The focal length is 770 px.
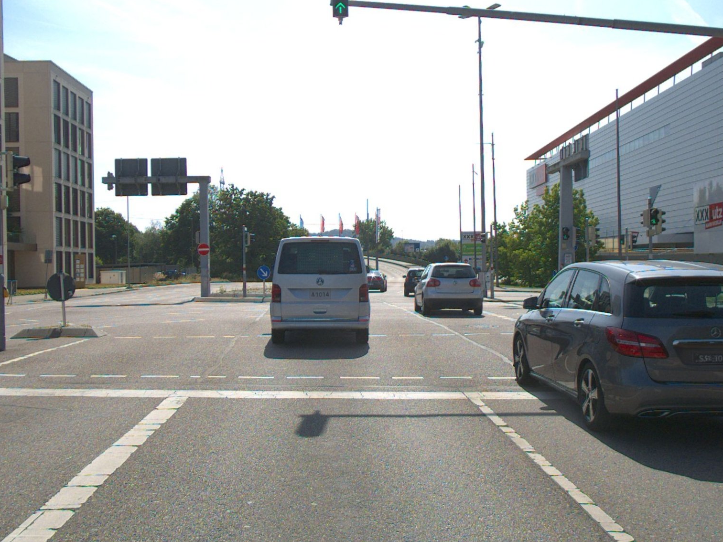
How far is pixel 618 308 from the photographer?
657 cm

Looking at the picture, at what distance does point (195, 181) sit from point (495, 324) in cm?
2404

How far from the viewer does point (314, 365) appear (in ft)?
37.8

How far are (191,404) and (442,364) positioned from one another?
174 inches

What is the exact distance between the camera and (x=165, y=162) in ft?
129

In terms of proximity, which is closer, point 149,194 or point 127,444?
point 127,444

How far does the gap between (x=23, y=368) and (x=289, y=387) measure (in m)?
4.10

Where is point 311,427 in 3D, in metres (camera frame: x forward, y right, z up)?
(7.21, -0.46, -1.39)

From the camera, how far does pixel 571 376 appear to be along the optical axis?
9467mm

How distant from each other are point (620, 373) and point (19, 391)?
662 centimetres

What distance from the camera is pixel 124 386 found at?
9458 millimetres

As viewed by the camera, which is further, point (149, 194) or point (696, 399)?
point (149, 194)

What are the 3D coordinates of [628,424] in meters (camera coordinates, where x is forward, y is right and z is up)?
(6.65, 2.28, -1.25)

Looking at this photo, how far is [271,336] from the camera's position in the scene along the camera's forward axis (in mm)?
15851

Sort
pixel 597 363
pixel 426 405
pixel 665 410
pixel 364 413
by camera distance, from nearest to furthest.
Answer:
pixel 665 410, pixel 597 363, pixel 364 413, pixel 426 405

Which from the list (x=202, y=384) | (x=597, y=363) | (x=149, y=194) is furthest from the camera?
(x=149, y=194)

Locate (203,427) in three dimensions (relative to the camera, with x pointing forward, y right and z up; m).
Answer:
(7.12, -1.46, -1.38)

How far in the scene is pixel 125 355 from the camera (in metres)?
12.6

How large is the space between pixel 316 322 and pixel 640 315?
7.52 m

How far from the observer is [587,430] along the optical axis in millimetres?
7126

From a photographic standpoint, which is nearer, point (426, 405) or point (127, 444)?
point (127, 444)

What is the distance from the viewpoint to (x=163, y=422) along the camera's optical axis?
738cm

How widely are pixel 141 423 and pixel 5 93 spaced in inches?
2812
